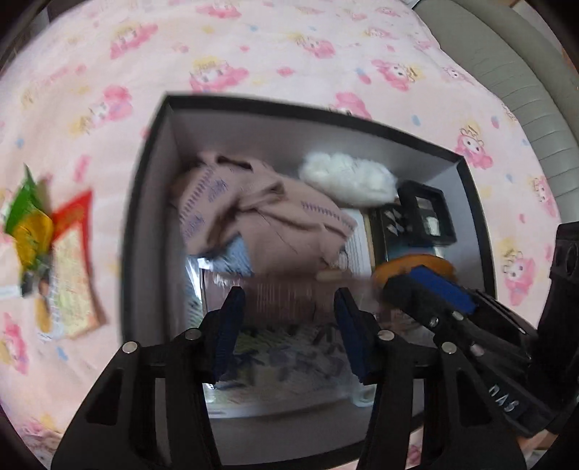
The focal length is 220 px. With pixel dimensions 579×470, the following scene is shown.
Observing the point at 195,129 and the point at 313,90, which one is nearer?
the point at 195,129

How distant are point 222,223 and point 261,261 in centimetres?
4.1

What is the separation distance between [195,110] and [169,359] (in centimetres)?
15.4

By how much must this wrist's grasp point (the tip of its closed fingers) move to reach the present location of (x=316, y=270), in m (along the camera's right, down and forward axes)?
(0.021, -0.010, 0.030)

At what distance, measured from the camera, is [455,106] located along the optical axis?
264 mm

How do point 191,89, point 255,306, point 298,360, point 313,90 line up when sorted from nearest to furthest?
point 255,306, point 298,360, point 191,89, point 313,90

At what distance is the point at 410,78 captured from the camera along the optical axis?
0.901ft

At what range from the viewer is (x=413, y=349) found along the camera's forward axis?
0.221ft

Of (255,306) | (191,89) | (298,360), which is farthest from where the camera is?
(191,89)

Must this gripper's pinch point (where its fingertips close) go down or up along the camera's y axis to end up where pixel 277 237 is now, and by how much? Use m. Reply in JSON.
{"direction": "up", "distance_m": 0.034}

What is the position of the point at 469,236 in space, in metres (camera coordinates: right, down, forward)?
(0.210, -0.001, 0.193)

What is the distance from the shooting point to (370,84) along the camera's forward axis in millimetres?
274

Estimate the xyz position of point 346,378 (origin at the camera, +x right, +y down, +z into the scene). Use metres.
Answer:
(0.052, 0.127, 0.165)

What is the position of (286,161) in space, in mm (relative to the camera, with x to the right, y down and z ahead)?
(-2, -70, 199)

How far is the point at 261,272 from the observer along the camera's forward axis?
15.1cm

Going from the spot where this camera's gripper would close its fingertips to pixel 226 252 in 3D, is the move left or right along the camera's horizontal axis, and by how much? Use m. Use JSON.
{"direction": "left", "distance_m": 0.046}

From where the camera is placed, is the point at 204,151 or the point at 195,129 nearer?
the point at 195,129

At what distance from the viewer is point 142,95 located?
0.637ft

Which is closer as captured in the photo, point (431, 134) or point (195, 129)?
point (195, 129)

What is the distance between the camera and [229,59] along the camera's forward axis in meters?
0.242

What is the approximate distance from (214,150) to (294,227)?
9.7 cm

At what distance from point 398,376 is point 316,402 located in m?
0.144

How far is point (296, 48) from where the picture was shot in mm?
275

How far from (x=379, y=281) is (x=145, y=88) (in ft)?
1.161

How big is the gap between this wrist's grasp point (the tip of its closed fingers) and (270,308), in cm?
1.9

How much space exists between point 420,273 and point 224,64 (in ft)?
1.139

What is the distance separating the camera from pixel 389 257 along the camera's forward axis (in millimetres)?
192
